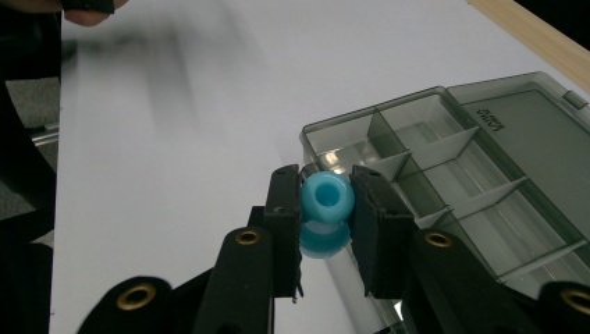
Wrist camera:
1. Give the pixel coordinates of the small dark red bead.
No small dark red bead in view, so I can't say.
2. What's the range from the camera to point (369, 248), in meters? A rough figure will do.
0.07 m
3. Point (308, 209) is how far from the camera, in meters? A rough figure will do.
0.08 m
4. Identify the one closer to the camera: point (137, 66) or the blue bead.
the blue bead
